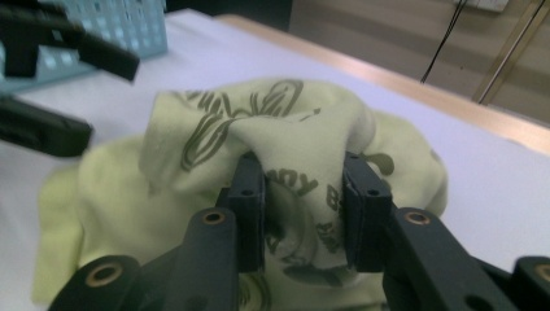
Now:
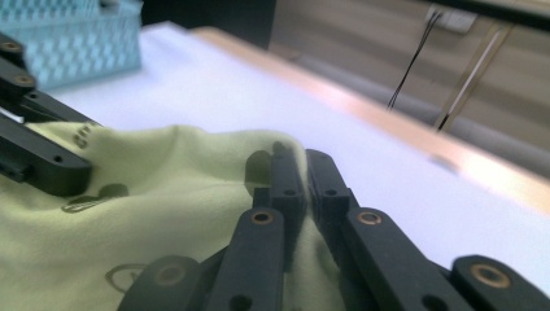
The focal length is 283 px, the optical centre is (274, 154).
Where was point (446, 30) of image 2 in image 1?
[479, 9]
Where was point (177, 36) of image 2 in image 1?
[201, 22]
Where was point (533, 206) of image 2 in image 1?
out of view
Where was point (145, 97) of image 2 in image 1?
[174, 80]
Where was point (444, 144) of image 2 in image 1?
[507, 123]
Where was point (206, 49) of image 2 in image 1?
[233, 33]
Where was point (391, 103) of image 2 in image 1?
hidden
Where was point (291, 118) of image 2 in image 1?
hidden
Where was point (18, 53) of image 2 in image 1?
moved
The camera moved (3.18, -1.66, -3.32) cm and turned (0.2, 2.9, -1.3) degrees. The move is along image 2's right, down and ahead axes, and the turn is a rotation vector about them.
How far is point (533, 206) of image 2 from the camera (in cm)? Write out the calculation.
Match in image 1: out of view, so can't triangulate
Estimated depth ≈ 30.7 cm
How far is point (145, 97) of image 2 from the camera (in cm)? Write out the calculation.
Match in image 1: (174, 80)
Lens distortion: small
With the camera's turn undone = (174, 80) rotated by (-0.2, -2.9, 1.3) degrees = (159, 77)
Parallax in y = 77 − 97 = -20 px
Pixels from centre = 77 − 154 = -77 px
Depth = (focal length × move down − pixels from centre × move ahead) ÷ parallax = (283 × (-1.66) − (-77) × (-3.32)) ÷ (-20) = (-469.78 − 255.64) ÷ (-20) = -725.42 ÷ (-20) = 36.3 cm
